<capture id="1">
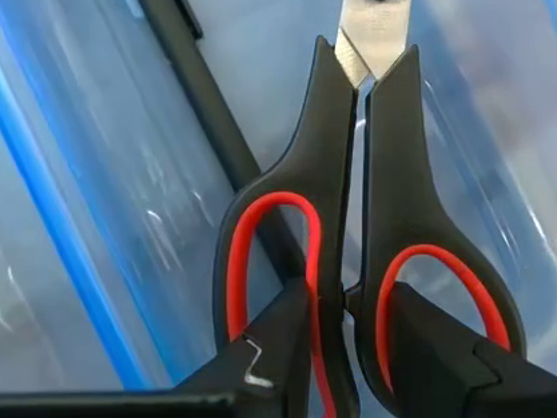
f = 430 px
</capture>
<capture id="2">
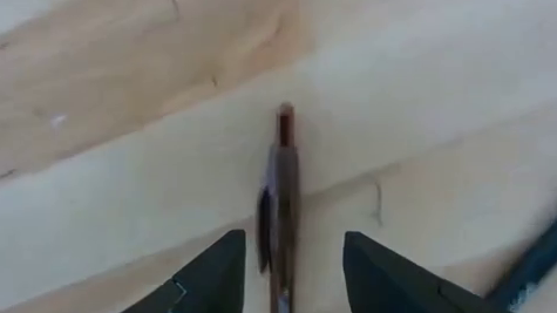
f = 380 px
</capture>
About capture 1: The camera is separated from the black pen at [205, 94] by 14 centimeters.
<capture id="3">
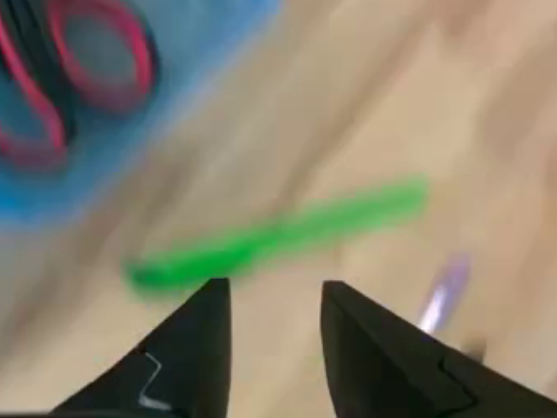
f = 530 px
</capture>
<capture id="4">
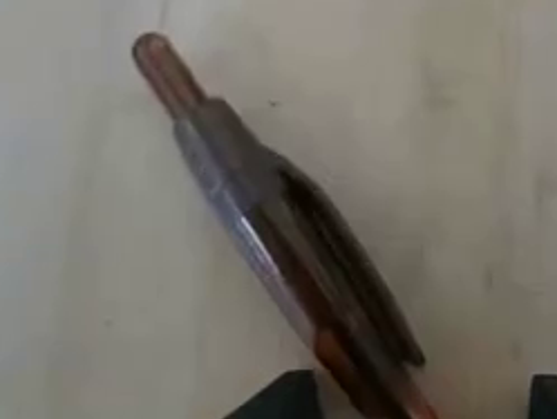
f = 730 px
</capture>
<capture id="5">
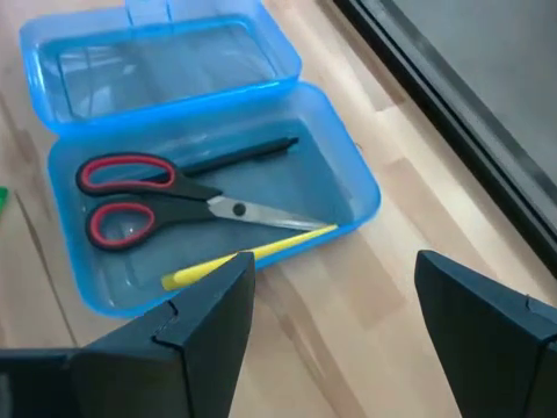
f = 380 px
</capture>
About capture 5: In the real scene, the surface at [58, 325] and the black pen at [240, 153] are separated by 18 centimeters, point to point.
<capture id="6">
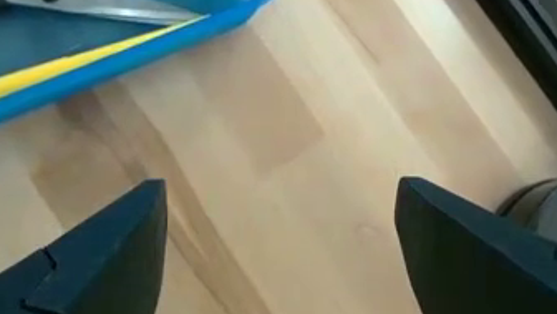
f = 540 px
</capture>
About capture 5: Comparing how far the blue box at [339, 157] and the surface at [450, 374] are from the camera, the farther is the blue box at [339, 157].
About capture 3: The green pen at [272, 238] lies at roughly 24 centimeters from the camera.
